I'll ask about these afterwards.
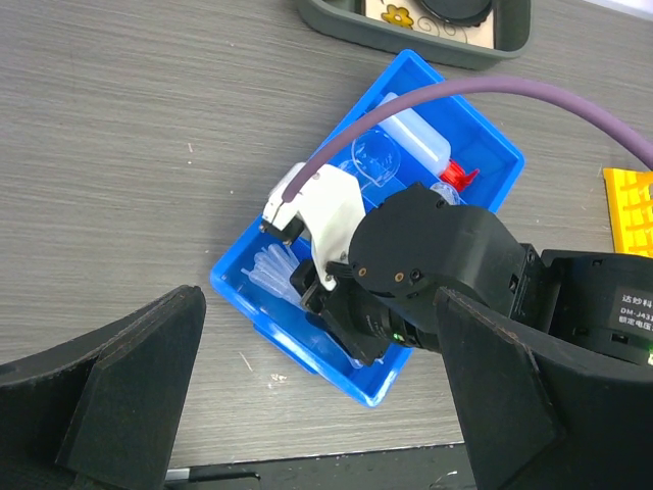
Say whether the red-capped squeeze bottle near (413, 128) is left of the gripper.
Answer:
no
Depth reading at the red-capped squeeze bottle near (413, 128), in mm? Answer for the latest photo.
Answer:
470
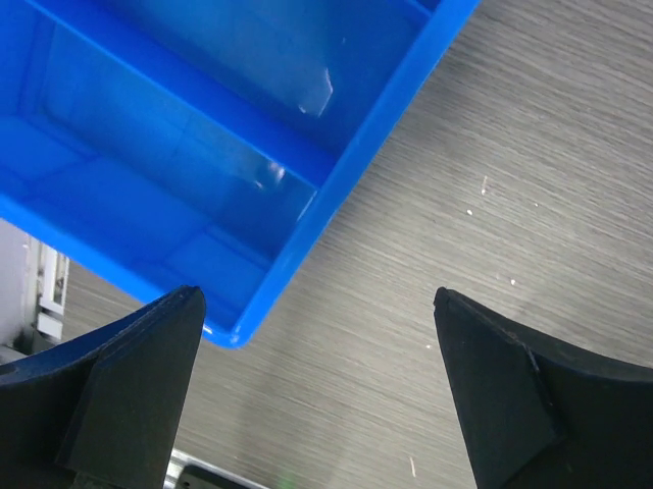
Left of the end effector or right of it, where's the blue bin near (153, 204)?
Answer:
left
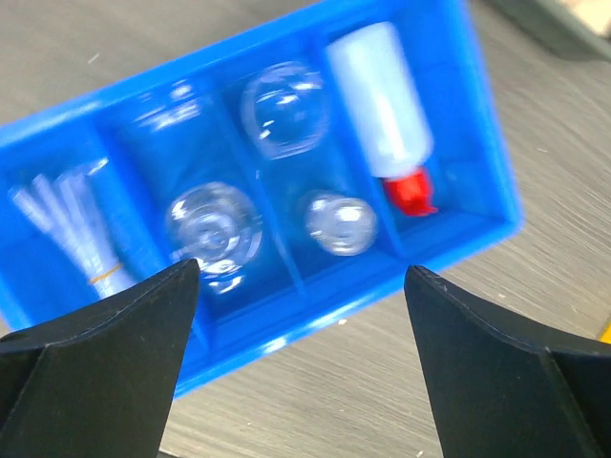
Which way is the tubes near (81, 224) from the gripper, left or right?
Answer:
left
